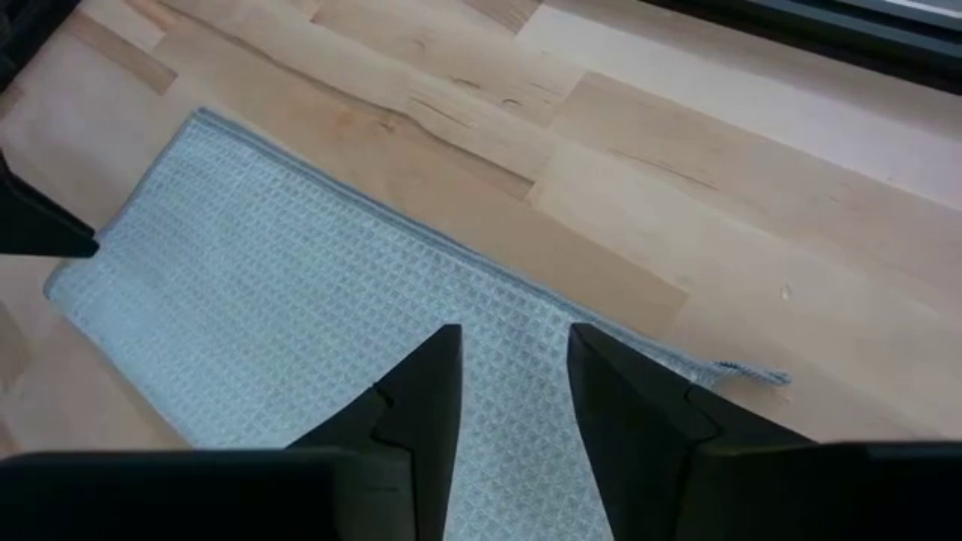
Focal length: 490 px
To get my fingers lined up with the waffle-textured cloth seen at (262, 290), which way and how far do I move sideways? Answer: left by 5.6 inches
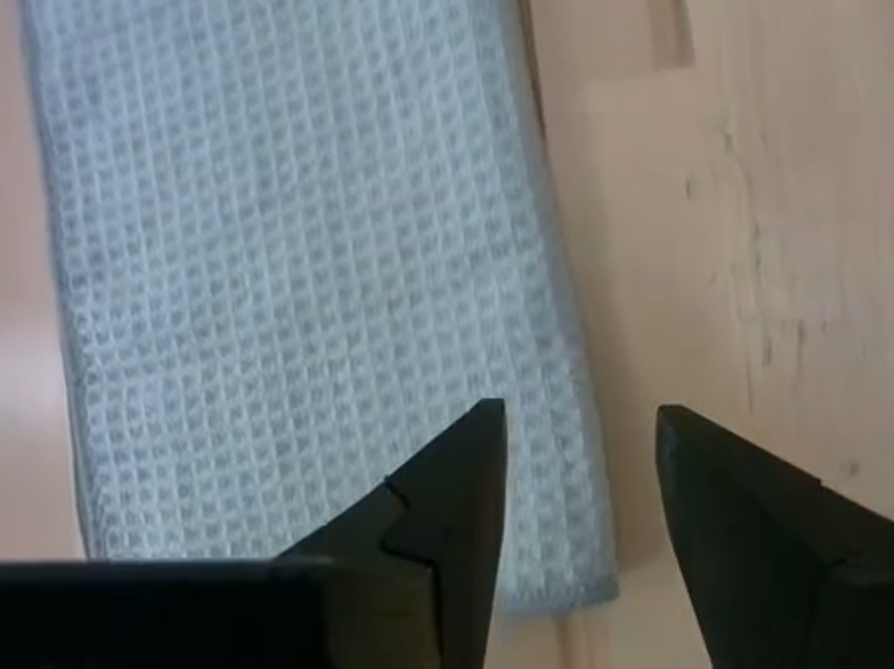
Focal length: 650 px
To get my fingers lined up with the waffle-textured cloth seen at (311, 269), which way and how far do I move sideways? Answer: left by 3.0 inches
